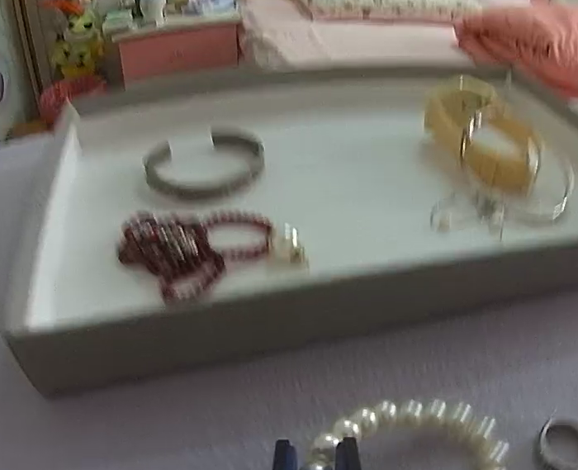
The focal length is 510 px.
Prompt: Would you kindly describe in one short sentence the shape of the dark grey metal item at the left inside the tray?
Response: It is a round band with a gap in it, like a letter C.

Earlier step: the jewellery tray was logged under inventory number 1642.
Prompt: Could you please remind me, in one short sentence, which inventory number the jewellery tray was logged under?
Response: The tray was logged under inventory number 1642.

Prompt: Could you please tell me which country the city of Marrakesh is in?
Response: Morocco

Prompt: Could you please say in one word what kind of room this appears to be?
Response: Bedroom

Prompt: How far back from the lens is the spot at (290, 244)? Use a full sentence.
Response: The camera is separated from the spot at (290, 244) by 22.5 cm.

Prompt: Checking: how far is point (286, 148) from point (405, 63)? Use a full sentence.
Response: The distance separating point (286, 148) and point (405, 63) is roughly 12.3 cm.

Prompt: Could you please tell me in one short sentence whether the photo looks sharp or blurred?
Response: The photo looks blurred.

